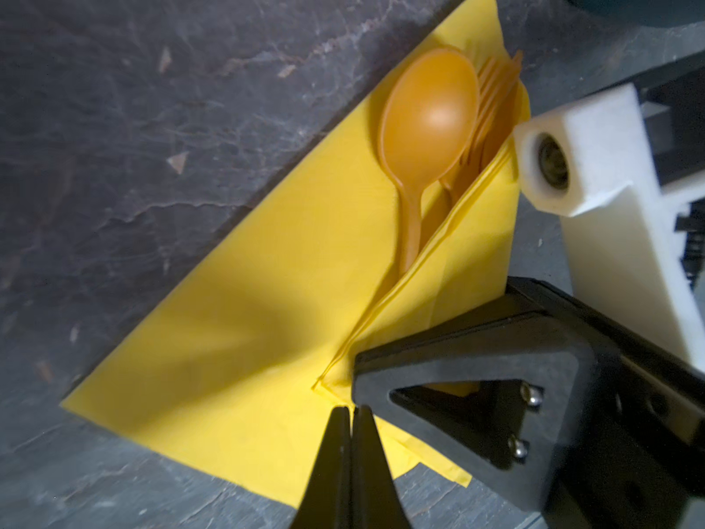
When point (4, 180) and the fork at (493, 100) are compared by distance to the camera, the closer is point (4, 180).
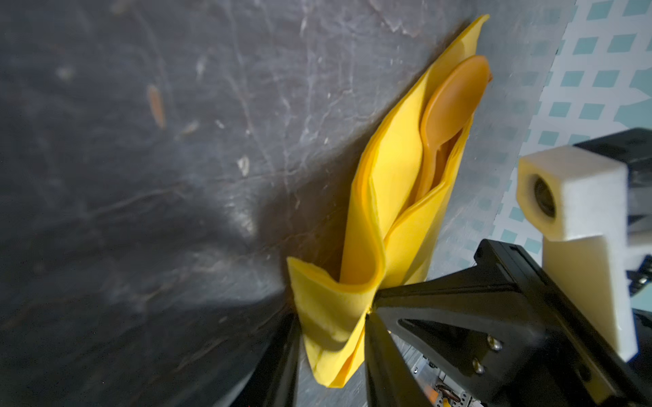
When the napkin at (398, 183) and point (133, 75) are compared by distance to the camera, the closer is point (133, 75).
